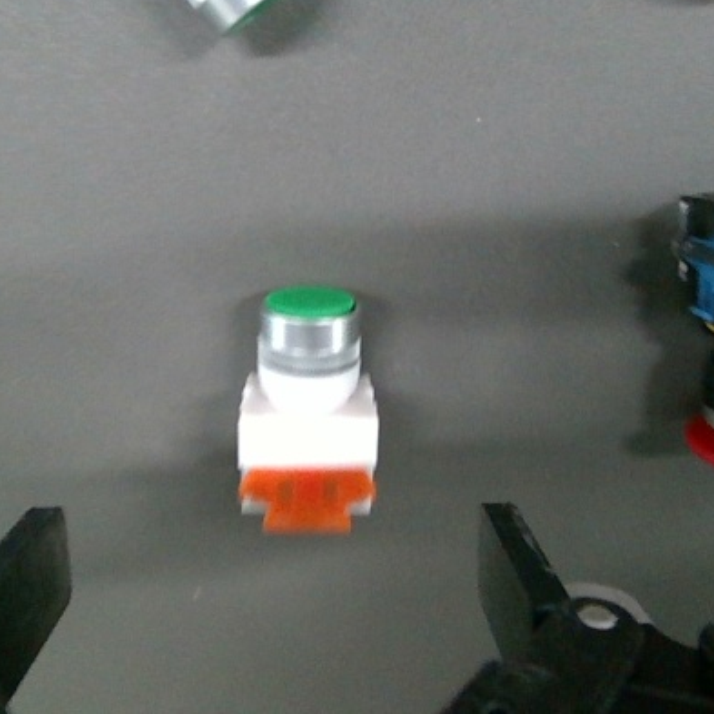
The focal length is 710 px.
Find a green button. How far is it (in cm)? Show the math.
Pixel: (307, 304)
Endpoints: (266, 302), (355, 302)
Size in pixels = 355 − 266 = 89 px
Actual size ≈ 2.4 cm
Depth = focal length × actual size ÷ size in pixels = 710 × 2.4 ÷ 89 = 19.1 cm
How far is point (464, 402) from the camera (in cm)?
21.2
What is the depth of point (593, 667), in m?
0.093
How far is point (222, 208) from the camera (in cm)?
19.4
